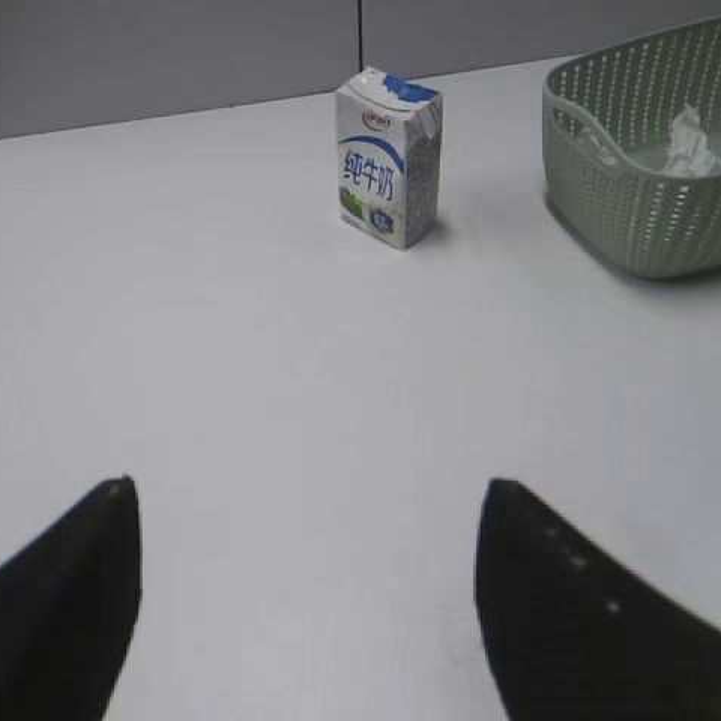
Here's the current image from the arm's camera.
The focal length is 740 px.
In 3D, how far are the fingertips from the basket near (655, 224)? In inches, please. 14.5 inches.
